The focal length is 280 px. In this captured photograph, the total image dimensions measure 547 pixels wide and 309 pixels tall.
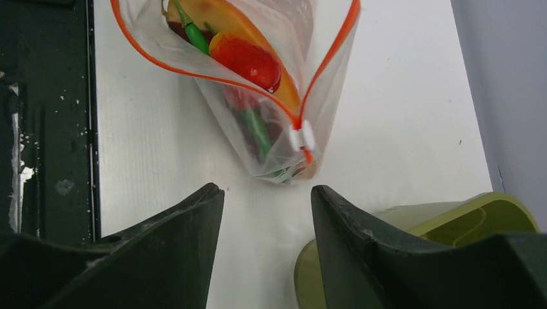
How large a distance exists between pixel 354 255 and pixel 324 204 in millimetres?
41

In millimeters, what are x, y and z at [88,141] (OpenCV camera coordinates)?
(-204, -13, 308)

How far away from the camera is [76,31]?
320 millimetres

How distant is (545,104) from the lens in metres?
0.524

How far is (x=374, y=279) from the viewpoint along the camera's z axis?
64mm

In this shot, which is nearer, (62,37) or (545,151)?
(62,37)

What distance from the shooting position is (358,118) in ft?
1.513

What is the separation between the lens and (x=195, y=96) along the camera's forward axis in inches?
14.28

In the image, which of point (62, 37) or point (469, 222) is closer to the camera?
point (62, 37)

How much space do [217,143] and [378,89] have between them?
30.5 cm

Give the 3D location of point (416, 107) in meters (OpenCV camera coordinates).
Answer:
(0.271, -0.085, 0.518)

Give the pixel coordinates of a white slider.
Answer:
(301, 137)

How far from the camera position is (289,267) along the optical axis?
1.223 feet

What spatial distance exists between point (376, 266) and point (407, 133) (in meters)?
0.491

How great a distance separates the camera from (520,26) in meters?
0.552

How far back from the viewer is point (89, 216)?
11.69 inches

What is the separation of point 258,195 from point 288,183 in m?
0.044
